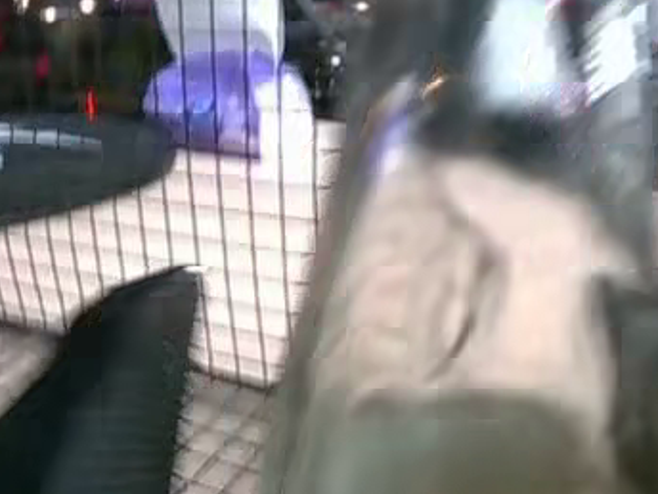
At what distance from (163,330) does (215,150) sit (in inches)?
22.55

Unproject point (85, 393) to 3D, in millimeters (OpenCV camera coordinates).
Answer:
(-23, 14, 71)

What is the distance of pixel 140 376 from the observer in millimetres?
78

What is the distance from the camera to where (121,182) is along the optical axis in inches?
21.15

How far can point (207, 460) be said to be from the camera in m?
0.265

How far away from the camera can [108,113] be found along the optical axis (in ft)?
2.203

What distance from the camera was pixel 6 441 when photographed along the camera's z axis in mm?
67

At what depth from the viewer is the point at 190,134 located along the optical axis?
0.652 metres

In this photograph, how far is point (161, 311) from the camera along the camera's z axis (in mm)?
90

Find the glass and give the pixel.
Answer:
[500, 255]

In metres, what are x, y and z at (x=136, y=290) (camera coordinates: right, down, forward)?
(-0.023, 0.005, 0.093)

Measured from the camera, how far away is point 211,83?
64.4 centimetres
